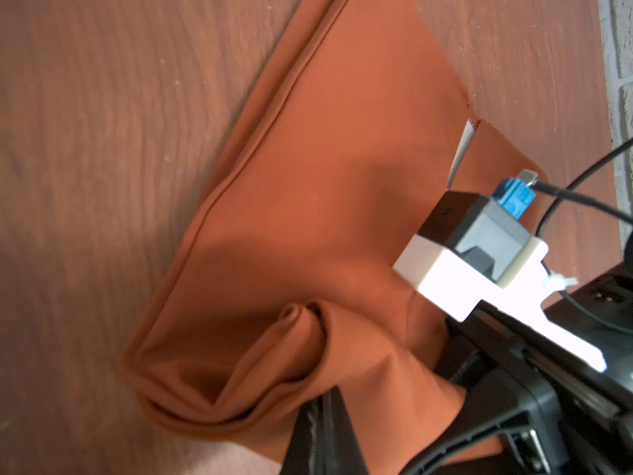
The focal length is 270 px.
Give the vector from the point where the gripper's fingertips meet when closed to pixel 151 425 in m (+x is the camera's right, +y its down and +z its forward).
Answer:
(-0.064, 0.013, 0.005)

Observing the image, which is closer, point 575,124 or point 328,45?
point 328,45

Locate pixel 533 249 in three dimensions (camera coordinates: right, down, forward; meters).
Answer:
(0.102, 0.005, 0.122)

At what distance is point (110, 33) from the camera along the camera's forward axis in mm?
100

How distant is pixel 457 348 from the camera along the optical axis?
0.147m

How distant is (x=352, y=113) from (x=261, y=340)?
0.118 meters

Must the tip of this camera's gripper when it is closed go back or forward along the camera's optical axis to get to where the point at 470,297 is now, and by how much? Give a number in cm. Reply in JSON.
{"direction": "forward", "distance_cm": 2.8}

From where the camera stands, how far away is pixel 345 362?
3.42 inches

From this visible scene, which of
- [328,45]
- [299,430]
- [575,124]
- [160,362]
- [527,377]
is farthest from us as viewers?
[575,124]

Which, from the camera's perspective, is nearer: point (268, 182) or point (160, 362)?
point (160, 362)

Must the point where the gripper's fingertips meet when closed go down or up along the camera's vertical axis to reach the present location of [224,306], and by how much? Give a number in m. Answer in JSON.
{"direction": "up", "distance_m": 0.025}

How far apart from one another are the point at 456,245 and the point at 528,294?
0.174ft

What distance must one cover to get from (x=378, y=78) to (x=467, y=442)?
18.2cm

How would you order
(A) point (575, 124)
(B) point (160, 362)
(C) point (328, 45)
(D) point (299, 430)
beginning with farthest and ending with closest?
(A) point (575, 124) > (C) point (328, 45) > (B) point (160, 362) > (D) point (299, 430)

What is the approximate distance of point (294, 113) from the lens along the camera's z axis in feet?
0.430

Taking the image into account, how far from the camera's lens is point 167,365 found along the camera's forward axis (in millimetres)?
94

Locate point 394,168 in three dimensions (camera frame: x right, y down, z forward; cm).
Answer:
(4.7, -3.8, 15.9)

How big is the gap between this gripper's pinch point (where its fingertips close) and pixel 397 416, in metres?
0.028

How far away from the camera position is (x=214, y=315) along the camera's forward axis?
0.110m

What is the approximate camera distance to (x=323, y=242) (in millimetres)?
132

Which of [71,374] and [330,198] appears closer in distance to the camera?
[71,374]

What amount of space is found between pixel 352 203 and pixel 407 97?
8.3 centimetres

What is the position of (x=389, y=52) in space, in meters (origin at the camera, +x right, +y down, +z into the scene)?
(0.046, -0.107, 0.165)

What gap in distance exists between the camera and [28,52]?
0.089m

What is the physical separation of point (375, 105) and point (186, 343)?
0.487 feet

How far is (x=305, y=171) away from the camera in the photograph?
0.131 meters

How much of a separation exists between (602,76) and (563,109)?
0.206 meters
